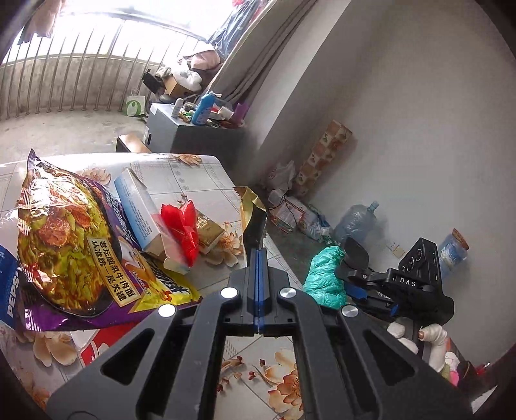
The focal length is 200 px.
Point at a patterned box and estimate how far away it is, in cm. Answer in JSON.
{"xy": [325, 154], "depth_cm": 147.6}
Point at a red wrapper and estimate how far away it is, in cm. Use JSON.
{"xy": [181, 229], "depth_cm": 24.0}
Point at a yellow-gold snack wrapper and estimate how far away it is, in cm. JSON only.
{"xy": [248, 202], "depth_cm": 14.0}
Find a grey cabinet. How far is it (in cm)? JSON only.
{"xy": [193, 136], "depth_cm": 97.9}
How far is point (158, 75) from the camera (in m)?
1.263
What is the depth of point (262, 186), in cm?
167.0
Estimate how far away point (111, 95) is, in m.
1.391
